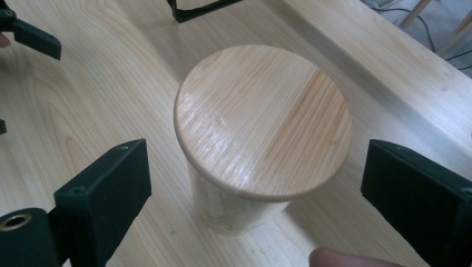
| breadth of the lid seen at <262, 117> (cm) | 7 |
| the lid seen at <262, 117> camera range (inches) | 4 |
